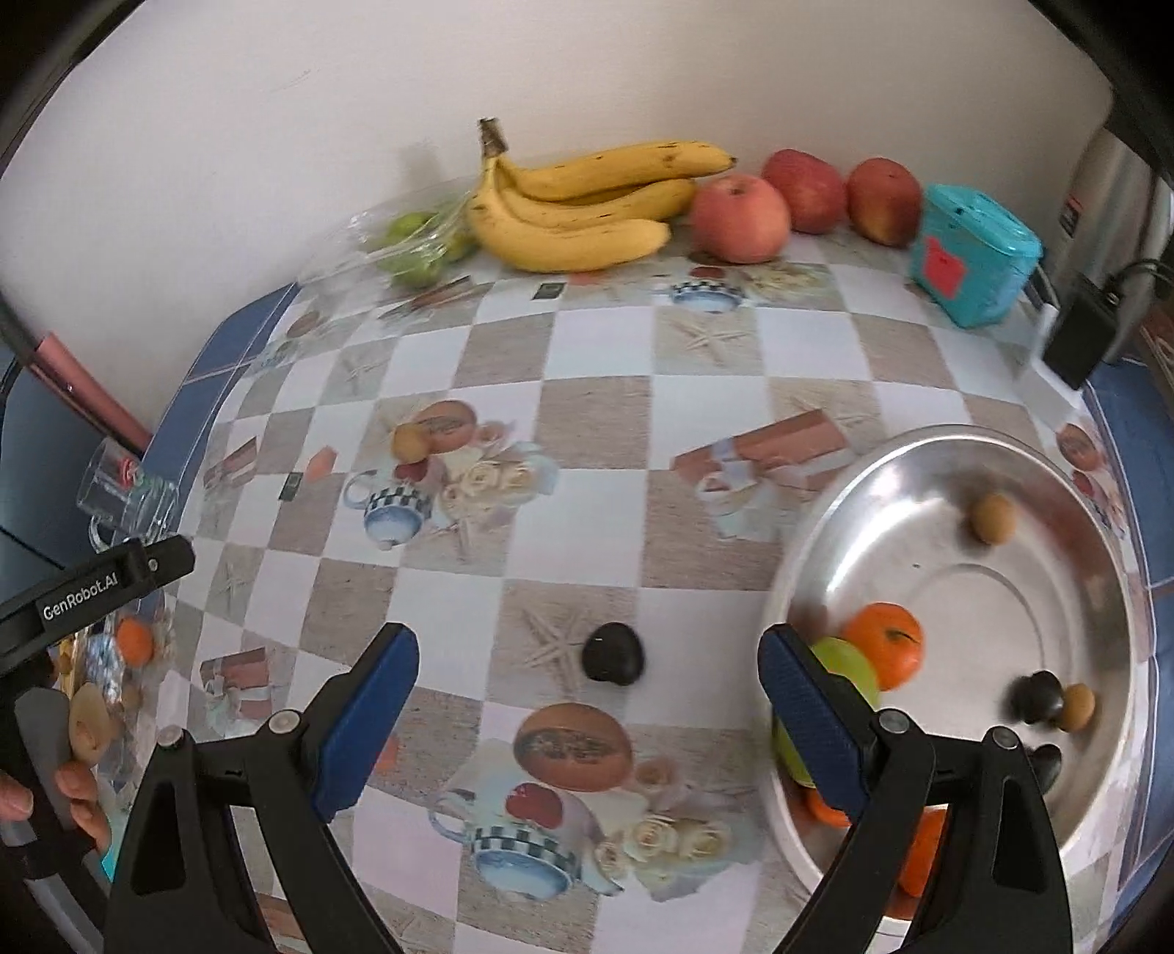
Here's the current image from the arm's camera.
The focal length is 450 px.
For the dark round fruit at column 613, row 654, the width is 2.5 centimeters.
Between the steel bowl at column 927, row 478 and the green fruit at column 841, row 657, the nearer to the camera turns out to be the green fruit.
